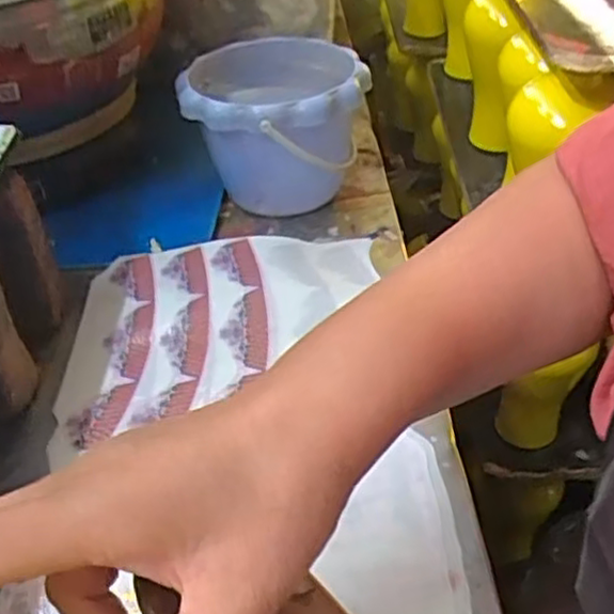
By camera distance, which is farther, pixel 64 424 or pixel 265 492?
pixel 64 424

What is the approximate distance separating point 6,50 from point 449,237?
37.4 cm

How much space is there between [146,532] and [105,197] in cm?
58.7

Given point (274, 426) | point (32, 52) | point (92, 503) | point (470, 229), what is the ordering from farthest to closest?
point (32, 52), point (470, 229), point (274, 426), point (92, 503)

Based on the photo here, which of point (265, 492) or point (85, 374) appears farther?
point (85, 374)

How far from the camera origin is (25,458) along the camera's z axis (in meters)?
0.48

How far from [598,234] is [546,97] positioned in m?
0.31

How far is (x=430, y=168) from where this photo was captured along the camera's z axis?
1.50m

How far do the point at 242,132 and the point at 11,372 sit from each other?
0.26m

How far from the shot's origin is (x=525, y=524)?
35.14 inches

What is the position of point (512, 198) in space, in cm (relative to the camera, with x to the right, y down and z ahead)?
(10.1, -5.3, 36.6)

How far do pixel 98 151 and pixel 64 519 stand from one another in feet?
1.83

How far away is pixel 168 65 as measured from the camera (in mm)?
935

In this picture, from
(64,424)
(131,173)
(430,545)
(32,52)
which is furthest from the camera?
(131,173)

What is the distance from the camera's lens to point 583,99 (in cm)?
59.5

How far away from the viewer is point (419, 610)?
364 millimetres

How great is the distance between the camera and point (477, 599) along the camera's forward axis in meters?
0.37

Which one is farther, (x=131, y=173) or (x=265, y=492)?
(x=131, y=173)

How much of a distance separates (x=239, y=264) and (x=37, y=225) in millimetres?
151

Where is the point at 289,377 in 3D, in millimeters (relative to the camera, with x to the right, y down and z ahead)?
(-6, 25, 265)

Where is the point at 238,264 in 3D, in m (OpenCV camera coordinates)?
(-0.054, -0.034, 0.602)

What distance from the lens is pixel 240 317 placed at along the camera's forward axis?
56.0 cm

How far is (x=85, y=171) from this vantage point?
72.2 cm
